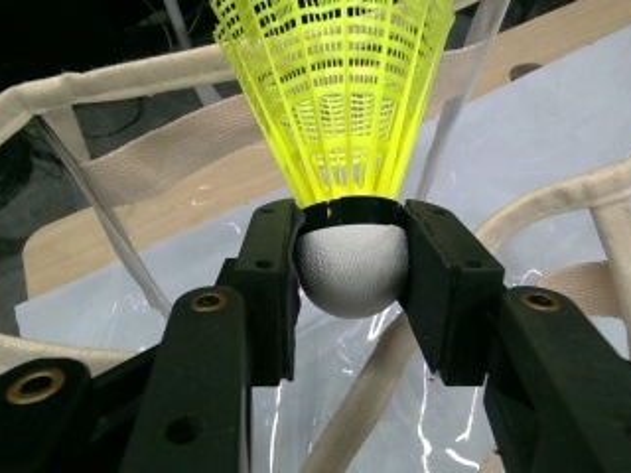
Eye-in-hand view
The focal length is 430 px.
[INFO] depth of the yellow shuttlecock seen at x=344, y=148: 8.5 cm
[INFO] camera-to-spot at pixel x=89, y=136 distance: 149.4 cm
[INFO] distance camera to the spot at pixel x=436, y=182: 36.1 cm
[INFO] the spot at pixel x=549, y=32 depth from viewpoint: 50.1 cm
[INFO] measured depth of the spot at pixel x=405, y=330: 9.5 cm
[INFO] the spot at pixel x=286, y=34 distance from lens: 8.1 cm
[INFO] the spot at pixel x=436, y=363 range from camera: 8.1 cm
